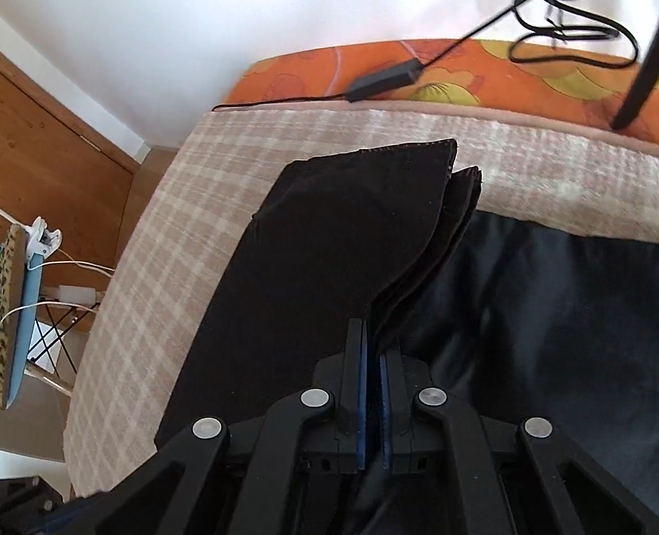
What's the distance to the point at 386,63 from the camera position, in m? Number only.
0.258

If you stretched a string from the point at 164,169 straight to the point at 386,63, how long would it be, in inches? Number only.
51.2

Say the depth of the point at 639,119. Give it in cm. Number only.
12.3

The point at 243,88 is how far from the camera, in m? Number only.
0.382

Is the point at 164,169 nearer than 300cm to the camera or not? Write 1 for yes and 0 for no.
1

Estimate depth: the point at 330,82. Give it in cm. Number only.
28.6

